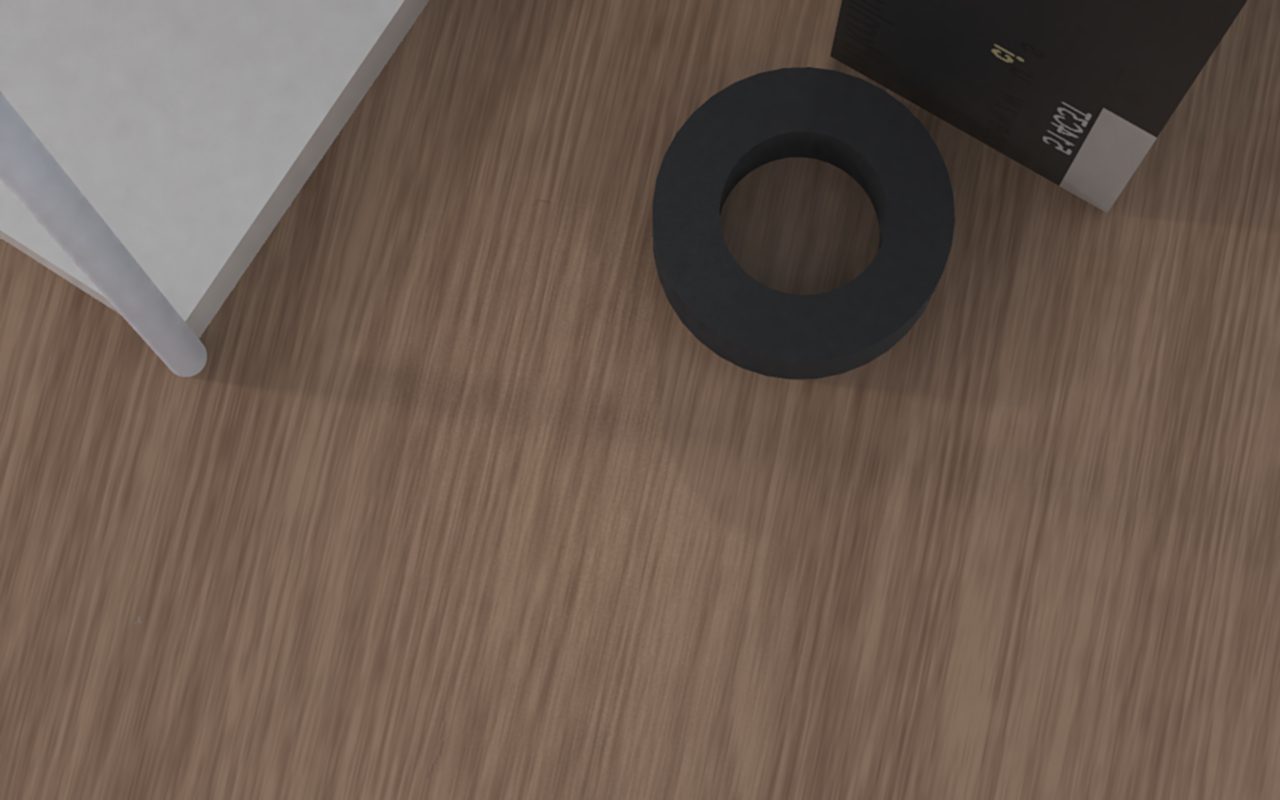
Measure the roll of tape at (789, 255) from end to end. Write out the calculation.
Physical size ~ 6.0 cm
Edge pixels: (751, 370), (850, 75)
Apparent size = sqrt((850 - 751)**2 + (370 - 75)**2) = 311 px
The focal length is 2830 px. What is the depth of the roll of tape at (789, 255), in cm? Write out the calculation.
Distance from the camera = focal length * physical size / apparent size = 2830 * 6.0 / 311 = 54.6 cm
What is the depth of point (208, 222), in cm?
54.0
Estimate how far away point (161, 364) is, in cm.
55.2
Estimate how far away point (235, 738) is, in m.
0.54
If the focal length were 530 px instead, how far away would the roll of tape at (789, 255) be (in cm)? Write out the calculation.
Distance from the camera = focal length * physical size / apparent size = 530 * 6.0 / 311 = 10.2 cm
